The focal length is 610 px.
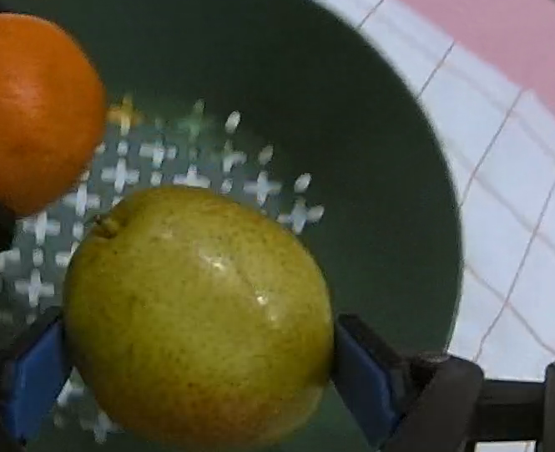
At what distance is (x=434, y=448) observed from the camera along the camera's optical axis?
7.4 centimetres

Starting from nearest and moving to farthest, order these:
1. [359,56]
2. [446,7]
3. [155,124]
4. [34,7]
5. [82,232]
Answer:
1. [34,7]
2. [359,56]
3. [82,232]
4. [155,124]
5. [446,7]

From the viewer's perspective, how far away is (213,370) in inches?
4.47

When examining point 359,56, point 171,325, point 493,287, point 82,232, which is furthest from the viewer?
point 493,287

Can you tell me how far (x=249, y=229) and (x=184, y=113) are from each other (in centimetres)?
15.8

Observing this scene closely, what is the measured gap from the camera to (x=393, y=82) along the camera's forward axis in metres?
0.218

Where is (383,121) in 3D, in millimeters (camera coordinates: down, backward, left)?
(-38, -228, -39)

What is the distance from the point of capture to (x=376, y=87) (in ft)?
0.735

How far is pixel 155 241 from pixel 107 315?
0.017 meters

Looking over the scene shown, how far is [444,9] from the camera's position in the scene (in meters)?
0.352

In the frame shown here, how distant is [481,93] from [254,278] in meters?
0.257

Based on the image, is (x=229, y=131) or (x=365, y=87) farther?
(x=229, y=131)

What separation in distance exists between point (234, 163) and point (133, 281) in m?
0.166

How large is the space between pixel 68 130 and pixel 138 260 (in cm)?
2.9

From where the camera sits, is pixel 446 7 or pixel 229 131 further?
pixel 446 7

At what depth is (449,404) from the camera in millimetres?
87

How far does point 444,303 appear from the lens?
20.2 centimetres

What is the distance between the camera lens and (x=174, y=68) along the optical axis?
0.831ft

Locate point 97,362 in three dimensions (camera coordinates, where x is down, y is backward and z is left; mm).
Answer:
(27, -118, 35)

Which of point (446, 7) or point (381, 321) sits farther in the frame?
point (446, 7)

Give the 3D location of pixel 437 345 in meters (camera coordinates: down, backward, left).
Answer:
(0.039, -0.196, -0.052)

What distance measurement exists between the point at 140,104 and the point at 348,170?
0.095m

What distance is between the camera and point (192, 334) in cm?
11.4
